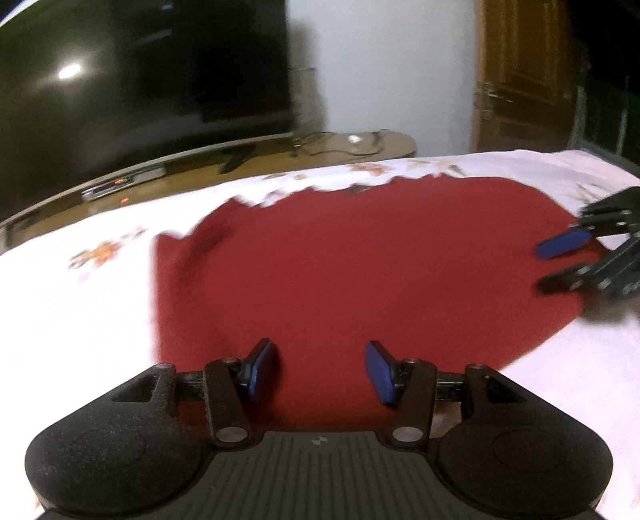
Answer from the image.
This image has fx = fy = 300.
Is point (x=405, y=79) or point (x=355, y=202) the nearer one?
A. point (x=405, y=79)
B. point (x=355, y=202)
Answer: B
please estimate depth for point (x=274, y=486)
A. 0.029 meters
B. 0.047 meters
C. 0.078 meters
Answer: B
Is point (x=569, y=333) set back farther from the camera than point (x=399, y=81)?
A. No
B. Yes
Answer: A
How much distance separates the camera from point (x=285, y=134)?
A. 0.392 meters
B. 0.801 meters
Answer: B
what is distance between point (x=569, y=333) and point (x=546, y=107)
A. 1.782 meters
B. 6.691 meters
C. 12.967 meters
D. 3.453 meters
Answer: A
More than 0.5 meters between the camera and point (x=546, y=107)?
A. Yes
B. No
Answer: A
